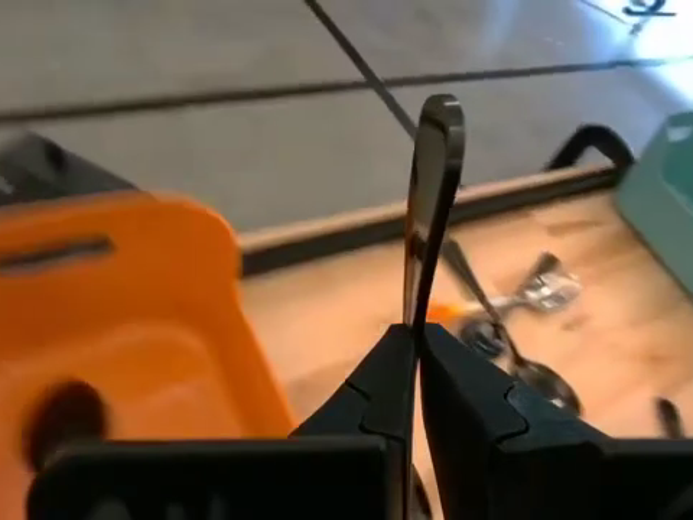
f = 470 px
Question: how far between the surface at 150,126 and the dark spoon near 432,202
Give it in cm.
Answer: About 178.5 cm

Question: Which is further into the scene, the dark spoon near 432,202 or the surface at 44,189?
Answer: The surface at 44,189

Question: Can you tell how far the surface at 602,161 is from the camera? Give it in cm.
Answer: About 63.5 cm

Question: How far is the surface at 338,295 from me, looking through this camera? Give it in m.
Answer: About 0.412 m

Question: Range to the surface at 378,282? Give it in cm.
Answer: About 43.1 cm

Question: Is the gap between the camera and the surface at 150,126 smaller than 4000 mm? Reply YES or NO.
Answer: YES

